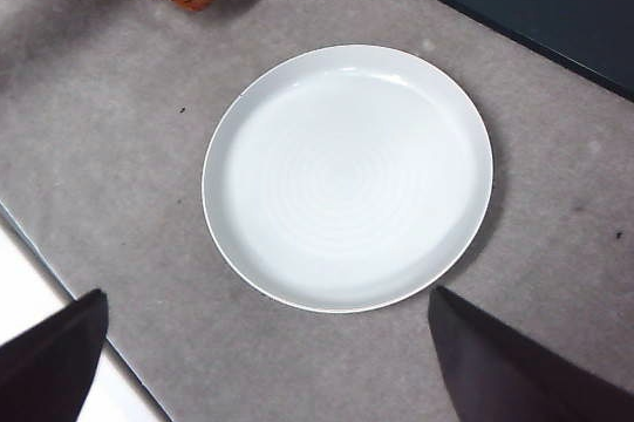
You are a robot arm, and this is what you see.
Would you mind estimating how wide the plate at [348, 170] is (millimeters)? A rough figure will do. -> 184
